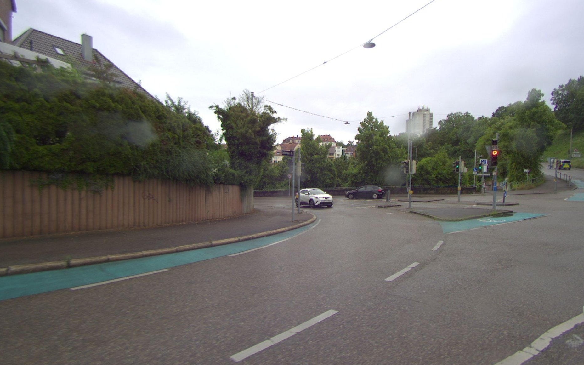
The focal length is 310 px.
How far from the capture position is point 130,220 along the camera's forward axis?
10.1m

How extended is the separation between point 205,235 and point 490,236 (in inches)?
318

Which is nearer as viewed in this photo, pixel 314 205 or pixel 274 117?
pixel 274 117

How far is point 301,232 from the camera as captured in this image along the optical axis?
10243 mm

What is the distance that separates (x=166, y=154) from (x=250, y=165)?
6678mm

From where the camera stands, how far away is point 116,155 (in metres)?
9.22

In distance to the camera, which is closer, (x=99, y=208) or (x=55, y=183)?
(x=55, y=183)

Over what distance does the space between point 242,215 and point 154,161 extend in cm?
632

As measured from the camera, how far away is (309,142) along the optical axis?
44.4 meters

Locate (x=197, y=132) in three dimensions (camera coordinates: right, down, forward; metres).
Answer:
(-3.75, -1.93, 12.45)

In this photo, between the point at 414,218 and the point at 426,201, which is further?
the point at 426,201

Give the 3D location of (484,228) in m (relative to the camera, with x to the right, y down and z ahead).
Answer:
(6.42, 1.48, 10.21)

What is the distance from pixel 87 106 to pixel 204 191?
19.0 feet

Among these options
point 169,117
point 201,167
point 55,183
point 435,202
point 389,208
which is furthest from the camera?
point 435,202

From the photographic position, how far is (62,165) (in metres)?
8.23

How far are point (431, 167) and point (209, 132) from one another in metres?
25.3

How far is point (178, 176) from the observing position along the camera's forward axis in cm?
1150

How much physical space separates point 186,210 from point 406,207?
13.8 metres

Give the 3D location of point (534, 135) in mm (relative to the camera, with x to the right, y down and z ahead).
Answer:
(30342, -5594, 38236)

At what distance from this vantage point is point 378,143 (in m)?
37.1

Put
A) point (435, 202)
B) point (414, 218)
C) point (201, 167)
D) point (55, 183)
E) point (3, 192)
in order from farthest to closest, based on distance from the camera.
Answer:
point (435, 202) → point (414, 218) → point (201, 167) → point (55, 183) → point (3, 192)

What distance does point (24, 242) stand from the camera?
24.6 feet

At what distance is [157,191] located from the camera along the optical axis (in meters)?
11.0
